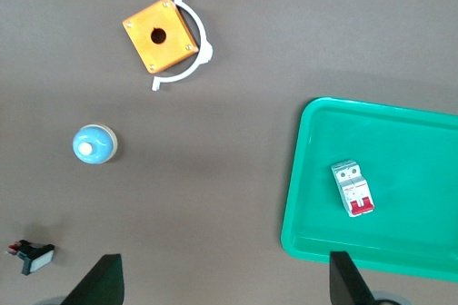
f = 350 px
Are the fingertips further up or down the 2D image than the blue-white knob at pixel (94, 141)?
In the 2D image, the fingertips appear further down.
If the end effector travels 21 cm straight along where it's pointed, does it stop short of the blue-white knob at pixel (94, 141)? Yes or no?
yes
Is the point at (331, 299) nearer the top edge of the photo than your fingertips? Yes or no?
No.
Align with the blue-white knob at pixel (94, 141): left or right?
Should be left.
